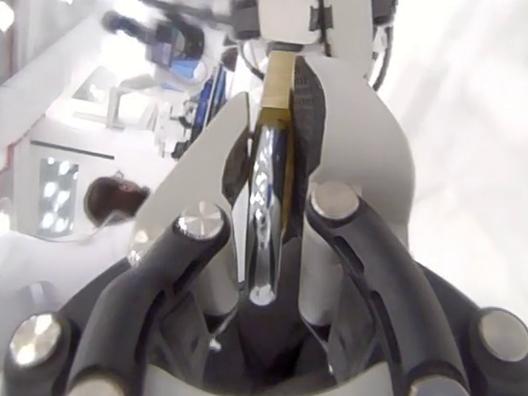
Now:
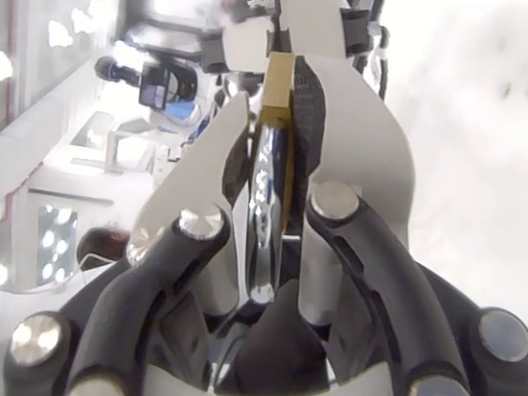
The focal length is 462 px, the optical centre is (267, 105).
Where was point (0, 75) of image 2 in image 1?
[3, 25]
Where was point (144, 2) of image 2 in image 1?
out of view
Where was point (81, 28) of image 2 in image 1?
out of view
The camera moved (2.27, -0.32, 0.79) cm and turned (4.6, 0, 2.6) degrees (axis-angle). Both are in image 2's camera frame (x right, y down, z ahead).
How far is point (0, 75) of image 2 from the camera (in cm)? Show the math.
Match in image 1: (3, 25)
Lens distortion: small
Corrected for the turn = (3, 25) rotated by (-4.6, 0, -2.6) degrees = (3, 75)
Disparity in x = 3 - 0 = 3 px, too small to triangulate
Estimated depth ~ 504.3 cm
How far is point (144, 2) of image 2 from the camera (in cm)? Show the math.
Match in image 1: out of view, so can't triangulate
Estimated depth ~ 117.3 cm
